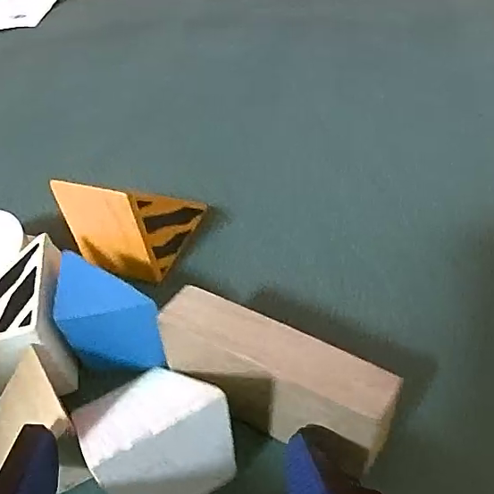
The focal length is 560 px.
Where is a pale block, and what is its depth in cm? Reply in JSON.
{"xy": [154, 440], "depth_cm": 10.9}
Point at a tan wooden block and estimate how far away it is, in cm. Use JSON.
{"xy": [283, 380], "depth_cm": 11.7}
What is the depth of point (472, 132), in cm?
20.4
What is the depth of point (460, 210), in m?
0.176
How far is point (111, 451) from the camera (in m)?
0.108
